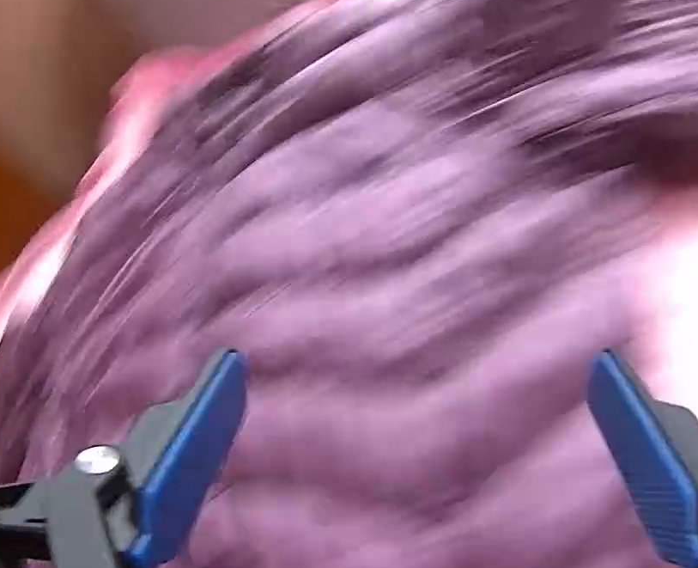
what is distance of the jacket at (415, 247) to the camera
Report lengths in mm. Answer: 210 mm
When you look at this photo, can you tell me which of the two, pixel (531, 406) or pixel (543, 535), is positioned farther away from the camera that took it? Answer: Pixel (531, 406)
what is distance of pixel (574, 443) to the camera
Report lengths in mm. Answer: 139 mm
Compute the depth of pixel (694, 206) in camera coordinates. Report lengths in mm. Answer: 163 mm
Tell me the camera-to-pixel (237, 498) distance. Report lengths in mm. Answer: 200 mm
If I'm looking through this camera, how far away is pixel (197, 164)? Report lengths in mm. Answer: 371 mm
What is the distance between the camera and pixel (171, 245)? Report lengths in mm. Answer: 341 mm
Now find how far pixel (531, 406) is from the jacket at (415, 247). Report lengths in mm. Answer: 83 mm
